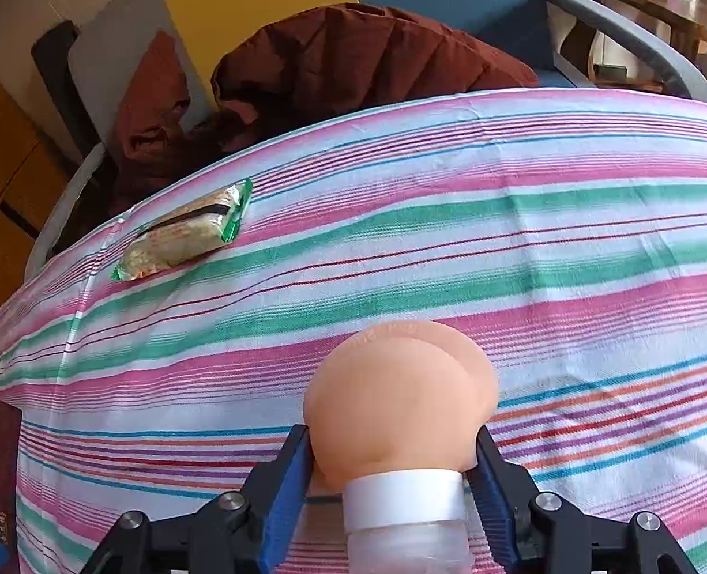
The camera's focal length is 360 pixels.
<question>Estimate the camera's range to the striped tablecloth at 620,259. Use centimetres. Leave out the unit.</question>
<answer>13.0</answer>
<question>What's the range from the camera to the point at 643,191, in centimetres? Leave out the unit.</question>
<answer>14.4</answer>
<question>Depth estimate for the point at 572,192, please. Use centimetres. Leave out the unit.</question>
<answer>15.7</answer>
<question>I'd like to know the distance between the striped tablecloth at 620,259 and the point at 643,191. Use centimetres. Leave out the unit.</question>
<answer>5.8</answer>
<question>What's the as-the-crow-flies distance from the point at 376,97 to the point at 606,278, in centimetres? Leave out the unit.</question>
<answer>31.0</answer>
<question>Is it the case that the point at 271,304 lies farther from the camera than the point at 146,129? (Y/N)</question>
<answer>N</answer>
<question>With the point at 606,278 as zero, what's the depth of the point at 221,279, in centimetres? Leave out the unit.</question>
<answer>7.0</answer>
